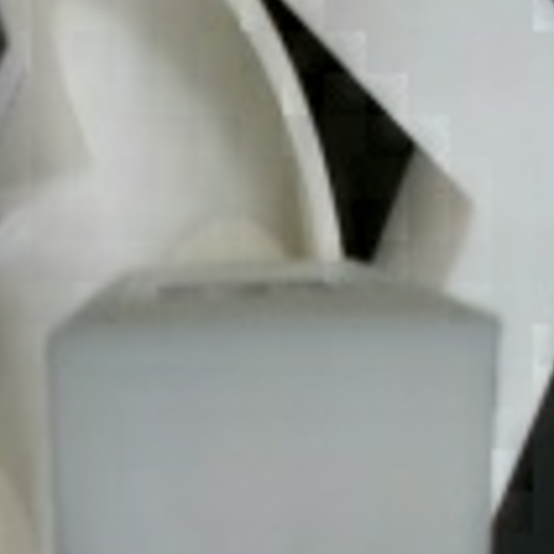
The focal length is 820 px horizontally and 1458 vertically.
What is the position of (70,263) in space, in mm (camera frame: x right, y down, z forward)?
(-37, -1, 147)

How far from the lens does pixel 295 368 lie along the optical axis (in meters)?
0.070

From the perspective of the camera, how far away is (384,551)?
2.85 inches

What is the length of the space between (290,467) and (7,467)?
97 millimetres

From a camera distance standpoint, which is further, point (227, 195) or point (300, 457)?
point (227, 195)

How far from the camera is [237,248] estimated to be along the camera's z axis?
14.3cm

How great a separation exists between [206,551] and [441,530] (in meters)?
0.020

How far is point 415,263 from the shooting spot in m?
0.151

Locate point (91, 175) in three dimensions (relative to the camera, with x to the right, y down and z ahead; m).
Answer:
(-0.033, -0.010, 0.145)

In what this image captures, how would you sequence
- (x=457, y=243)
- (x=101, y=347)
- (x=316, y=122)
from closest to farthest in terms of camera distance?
(x=101, y=347), (x=457, y=243), (x=316, y=122)

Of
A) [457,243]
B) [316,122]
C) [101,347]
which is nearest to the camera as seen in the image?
[101,347]

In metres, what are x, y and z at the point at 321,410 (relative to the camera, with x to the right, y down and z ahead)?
(0.004, 0.006, 0.070)

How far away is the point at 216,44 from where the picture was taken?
0.457 ft

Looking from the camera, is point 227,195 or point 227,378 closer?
point 227,378

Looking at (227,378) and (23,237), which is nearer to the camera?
(227,378)

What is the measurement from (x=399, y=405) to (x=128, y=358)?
0.076 feet

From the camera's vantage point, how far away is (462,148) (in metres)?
0.133

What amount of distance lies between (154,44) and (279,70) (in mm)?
28

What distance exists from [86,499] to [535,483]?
0.131m

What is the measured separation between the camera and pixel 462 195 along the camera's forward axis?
0.140 m

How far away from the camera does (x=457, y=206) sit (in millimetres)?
141

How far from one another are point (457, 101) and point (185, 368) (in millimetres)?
74

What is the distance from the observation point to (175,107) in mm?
144
